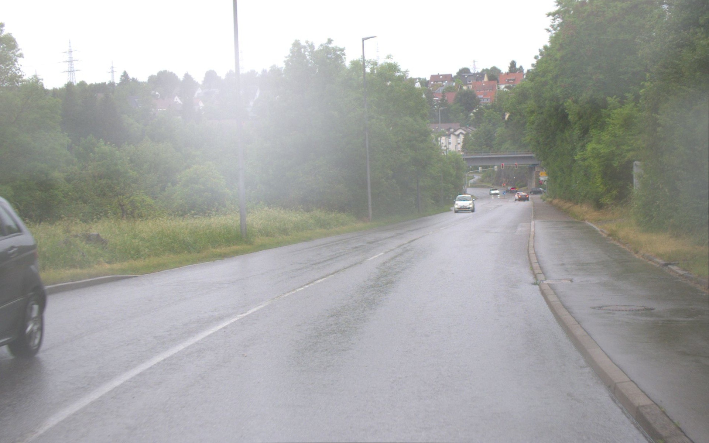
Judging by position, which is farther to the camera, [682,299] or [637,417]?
[682,299]

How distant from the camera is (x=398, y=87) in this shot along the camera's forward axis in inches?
3047

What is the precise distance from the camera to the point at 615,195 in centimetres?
5786

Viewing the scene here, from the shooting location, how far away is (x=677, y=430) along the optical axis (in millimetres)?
7656

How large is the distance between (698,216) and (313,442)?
1989 cm

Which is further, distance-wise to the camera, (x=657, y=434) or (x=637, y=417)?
(x=637, y=417)

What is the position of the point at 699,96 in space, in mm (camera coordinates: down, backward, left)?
(-2489, -26350, -7243)

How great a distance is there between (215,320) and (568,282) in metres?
7.70

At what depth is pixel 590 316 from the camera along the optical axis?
14492mm

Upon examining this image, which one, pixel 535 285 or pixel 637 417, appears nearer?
pixel 637 417

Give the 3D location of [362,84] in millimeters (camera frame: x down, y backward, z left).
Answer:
(-7126, -68392, -574)

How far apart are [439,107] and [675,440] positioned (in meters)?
72.4

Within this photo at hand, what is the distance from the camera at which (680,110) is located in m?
27.9

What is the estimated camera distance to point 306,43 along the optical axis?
224ft

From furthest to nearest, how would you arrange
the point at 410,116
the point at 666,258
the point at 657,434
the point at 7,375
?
the point at 410,116, the point at 666,258, the point at 7,375, the point at 657,434

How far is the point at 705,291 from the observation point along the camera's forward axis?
18029mm

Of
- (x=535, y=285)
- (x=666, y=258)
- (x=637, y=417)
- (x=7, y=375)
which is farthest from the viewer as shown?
(x=666, y=258)

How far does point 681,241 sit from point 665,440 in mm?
20712

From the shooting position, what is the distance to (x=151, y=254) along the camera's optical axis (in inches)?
1138

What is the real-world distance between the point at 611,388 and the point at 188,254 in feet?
73.0

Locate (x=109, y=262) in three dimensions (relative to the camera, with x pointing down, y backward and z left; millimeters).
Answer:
(929, -25958, 4972)

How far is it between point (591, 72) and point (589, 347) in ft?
157

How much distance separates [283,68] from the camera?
69018mm
